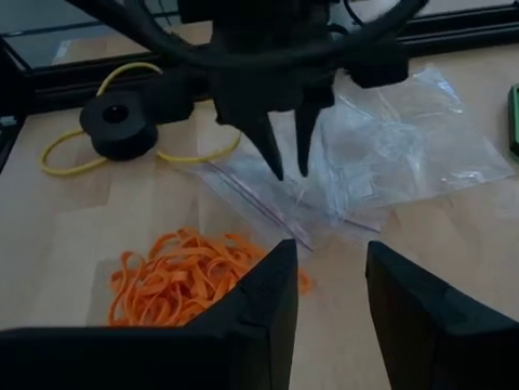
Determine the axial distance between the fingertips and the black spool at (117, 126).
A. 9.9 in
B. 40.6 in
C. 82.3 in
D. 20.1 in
A

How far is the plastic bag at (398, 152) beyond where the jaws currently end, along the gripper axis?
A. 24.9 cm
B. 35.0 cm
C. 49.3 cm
A

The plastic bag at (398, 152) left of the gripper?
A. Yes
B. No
B

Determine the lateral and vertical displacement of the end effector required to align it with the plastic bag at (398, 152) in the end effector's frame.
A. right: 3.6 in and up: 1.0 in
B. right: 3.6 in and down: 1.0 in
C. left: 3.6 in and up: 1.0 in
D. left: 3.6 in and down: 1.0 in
B

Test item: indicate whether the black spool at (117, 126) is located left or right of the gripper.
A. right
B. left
B

